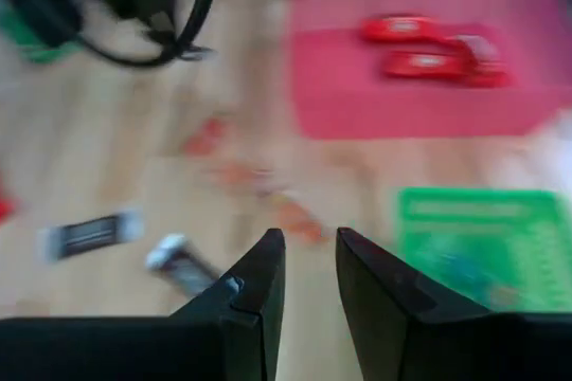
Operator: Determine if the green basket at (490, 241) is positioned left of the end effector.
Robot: No.
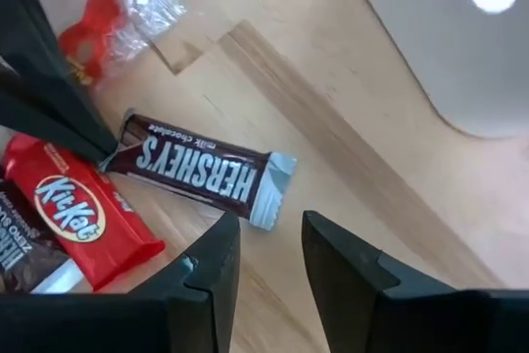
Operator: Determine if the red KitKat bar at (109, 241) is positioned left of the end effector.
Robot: Yes.
